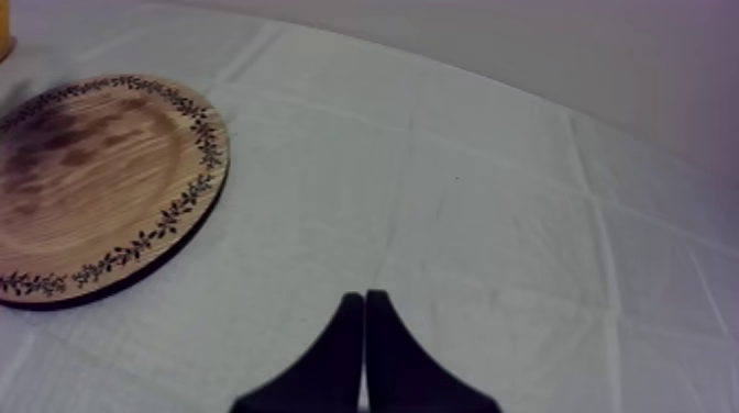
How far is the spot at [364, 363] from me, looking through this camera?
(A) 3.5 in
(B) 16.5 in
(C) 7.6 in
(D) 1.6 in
(A) 3.5 in
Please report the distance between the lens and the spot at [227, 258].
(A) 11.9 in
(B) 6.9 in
(A) 11.9 in
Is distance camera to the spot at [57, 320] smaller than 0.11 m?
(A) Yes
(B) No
(B) No
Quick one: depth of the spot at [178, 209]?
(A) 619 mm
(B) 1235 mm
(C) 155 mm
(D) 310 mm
(D) 310 mm
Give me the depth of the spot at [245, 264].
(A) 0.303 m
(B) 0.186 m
(A) 0.303 m
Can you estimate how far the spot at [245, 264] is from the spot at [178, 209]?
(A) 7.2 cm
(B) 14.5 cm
(A) 7.2 cm
